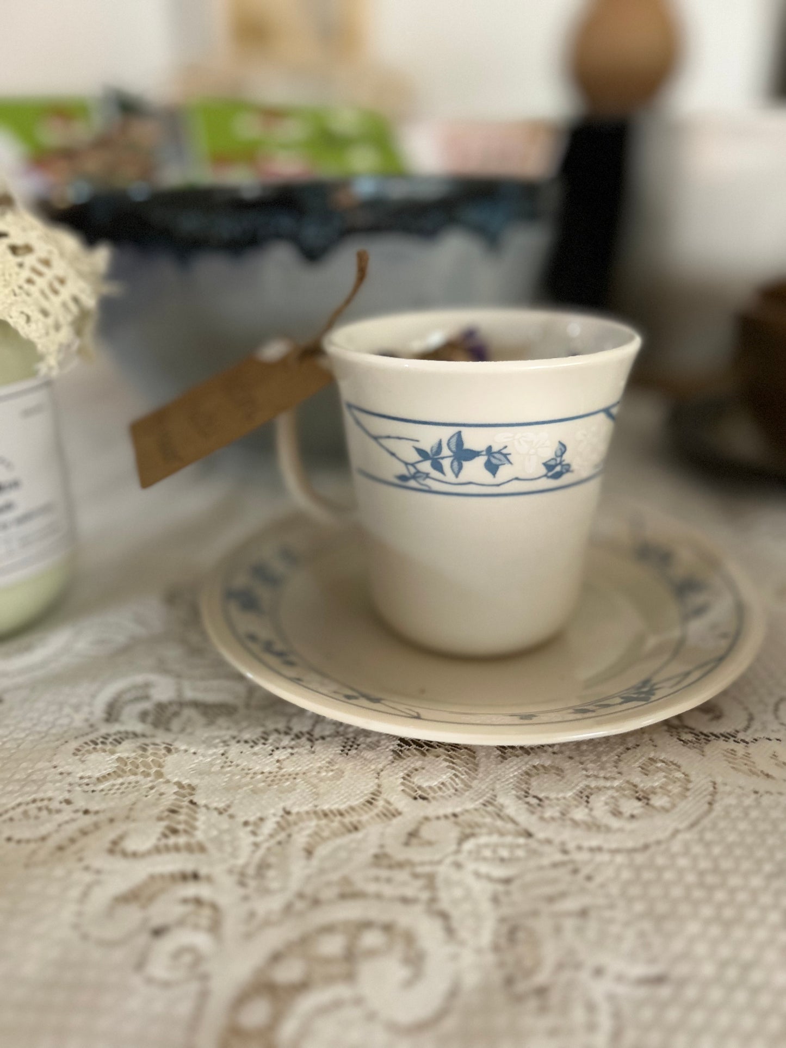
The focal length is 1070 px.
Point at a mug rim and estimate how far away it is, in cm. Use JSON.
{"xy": [486, 366], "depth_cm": 26.9}
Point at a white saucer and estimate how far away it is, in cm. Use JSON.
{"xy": [529, 697], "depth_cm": 28.5}
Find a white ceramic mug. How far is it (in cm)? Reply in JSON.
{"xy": [475, 470], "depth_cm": 28.5}
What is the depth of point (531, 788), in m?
0.260
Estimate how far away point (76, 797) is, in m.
0.258
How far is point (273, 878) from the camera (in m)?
0.235
